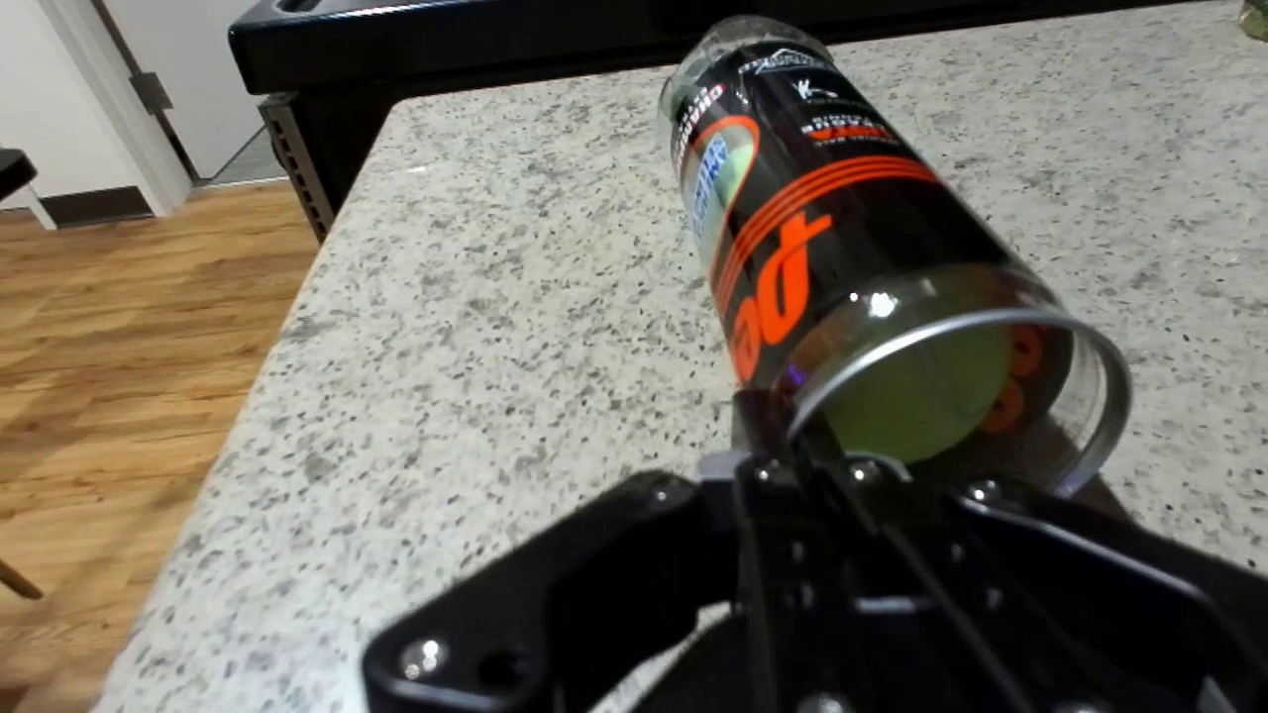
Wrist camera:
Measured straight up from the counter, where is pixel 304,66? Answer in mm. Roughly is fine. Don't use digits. Seventeen millimetres
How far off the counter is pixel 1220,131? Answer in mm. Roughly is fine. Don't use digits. Zero millimetres
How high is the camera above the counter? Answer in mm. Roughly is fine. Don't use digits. One hundred sixty-five millimetres
